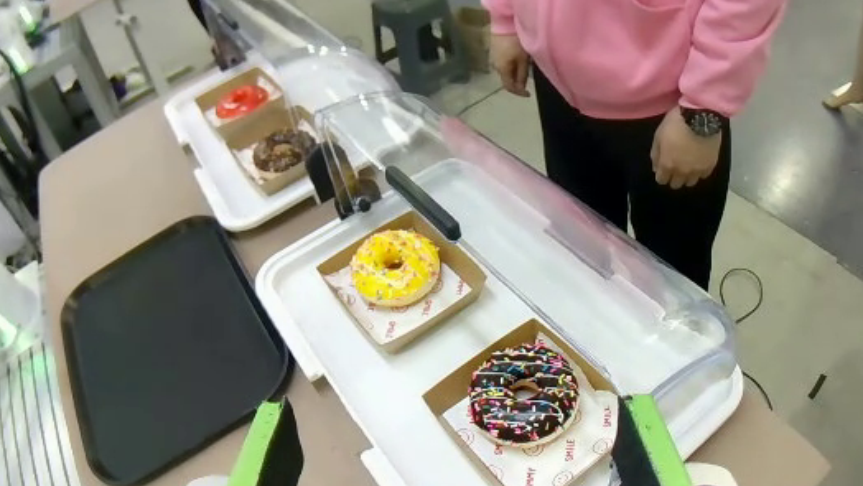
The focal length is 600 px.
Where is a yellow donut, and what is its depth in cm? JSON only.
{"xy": [397, 261], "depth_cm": 62.9}
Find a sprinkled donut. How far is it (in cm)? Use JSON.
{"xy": [514, 420], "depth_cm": 48.3}
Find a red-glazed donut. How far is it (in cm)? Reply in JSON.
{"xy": [239, 102], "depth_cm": 94.8}
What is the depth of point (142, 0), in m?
2.634
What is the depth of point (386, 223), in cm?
68.6
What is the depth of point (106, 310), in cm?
72.5
